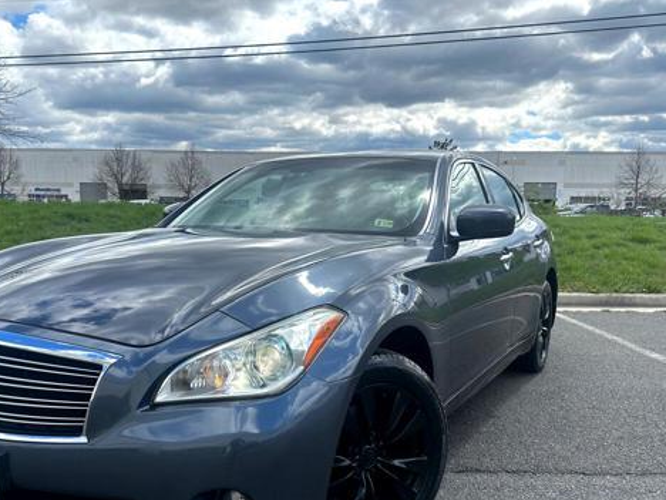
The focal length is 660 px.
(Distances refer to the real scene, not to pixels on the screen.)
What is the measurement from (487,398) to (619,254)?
720cm

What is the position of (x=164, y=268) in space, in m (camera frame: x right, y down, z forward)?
(-0.59, 0.07, 2.31)

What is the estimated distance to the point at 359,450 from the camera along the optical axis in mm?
2170

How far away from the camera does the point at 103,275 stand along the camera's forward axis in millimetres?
2256

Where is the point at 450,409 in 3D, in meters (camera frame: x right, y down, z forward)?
(0.51, 0.69, 2.89)

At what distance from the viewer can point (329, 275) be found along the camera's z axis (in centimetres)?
223

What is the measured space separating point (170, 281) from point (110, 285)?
20cm

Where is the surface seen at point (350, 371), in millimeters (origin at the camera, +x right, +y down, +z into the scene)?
(53, 362, 1971)

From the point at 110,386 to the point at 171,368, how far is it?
0.17m

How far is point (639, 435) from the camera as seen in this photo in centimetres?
366

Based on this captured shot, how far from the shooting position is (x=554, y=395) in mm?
4381

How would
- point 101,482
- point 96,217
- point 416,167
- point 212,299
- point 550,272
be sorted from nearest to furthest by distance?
point 101,482, point 212,299, point 416,167, point 550,272, point 96,217

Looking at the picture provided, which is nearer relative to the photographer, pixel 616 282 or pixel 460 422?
pixel 460 422

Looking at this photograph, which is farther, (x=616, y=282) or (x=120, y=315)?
(x=616, y=282)

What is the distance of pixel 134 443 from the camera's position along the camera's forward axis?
67.0 inches

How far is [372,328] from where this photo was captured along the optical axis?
2.13 meters

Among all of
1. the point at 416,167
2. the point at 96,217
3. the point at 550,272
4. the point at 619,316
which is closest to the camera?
the point at 416,167

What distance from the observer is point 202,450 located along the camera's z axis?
67.1 inches

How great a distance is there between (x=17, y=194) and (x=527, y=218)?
65.2 meters

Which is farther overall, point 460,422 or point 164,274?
point 460,422

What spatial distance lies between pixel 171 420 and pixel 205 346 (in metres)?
0.22

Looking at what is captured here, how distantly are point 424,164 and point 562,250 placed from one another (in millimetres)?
8174

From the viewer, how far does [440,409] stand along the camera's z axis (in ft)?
7.71
